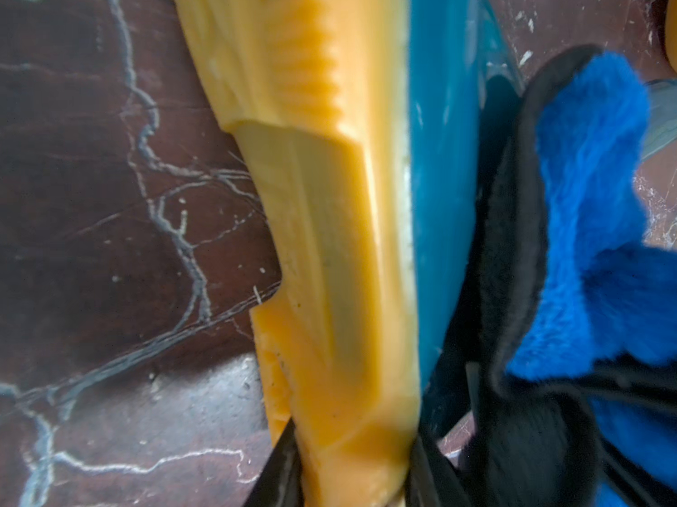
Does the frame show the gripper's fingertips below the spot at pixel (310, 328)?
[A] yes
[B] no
[A]
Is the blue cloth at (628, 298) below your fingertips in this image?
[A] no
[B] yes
[A]
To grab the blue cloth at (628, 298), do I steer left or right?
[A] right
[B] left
[A]
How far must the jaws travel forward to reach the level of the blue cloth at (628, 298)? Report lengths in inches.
0.2 in
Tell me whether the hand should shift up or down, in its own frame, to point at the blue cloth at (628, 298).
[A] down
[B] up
[B]
